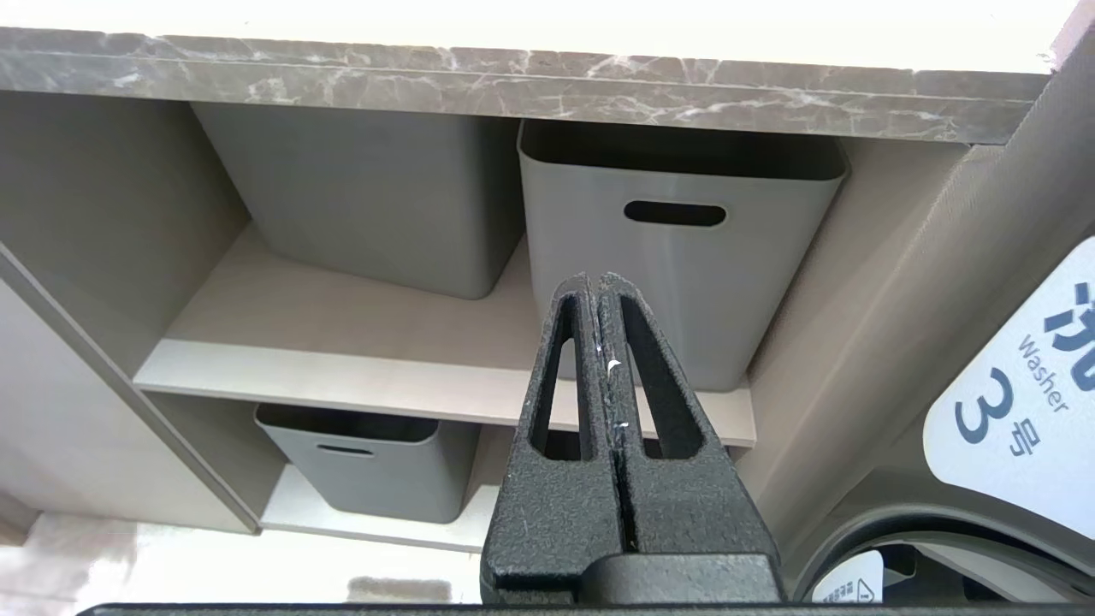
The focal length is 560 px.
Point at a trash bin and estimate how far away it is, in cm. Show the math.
Pixel: (682, 208)
Edges: (529, 249), (797, 265)
Size in pixels = √((797 − 529)² + (265 − 249)²) = 268 px
True size ≈ 23.4 cm
Depth = focal length × true size / size in pixels = 560 × 23.4 / 268 = 48.9 cm
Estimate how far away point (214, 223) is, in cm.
77.8
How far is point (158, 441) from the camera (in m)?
0.72
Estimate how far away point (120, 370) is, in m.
0.64
